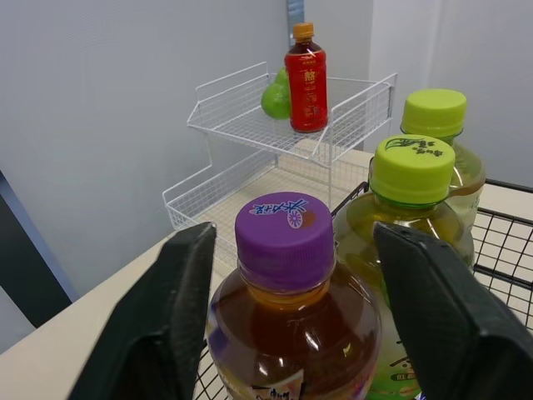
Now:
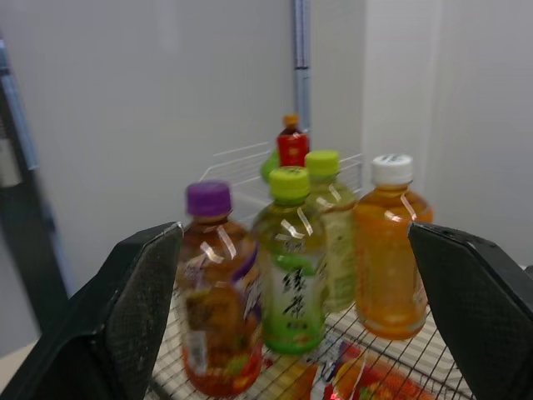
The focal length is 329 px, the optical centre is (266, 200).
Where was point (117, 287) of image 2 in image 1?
on the gripper
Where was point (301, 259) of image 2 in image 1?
hidden
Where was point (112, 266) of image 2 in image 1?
on the gripper
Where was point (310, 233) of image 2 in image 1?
hidden
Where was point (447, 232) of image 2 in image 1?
on the gripper
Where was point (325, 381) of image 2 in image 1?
out of view
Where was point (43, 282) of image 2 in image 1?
[18, 259]
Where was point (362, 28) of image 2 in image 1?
out of view
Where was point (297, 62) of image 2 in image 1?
out of view
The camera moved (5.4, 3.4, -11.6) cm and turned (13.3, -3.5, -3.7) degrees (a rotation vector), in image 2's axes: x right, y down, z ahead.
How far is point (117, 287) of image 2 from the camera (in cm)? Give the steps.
Match in image 1: it moves with the camera, so can't triangulate
Depth ≈ 6.4 cm
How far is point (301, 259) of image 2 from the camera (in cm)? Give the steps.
Match in image 1: hidden, so can't triangulate
Depth ≈ 24.7 cm
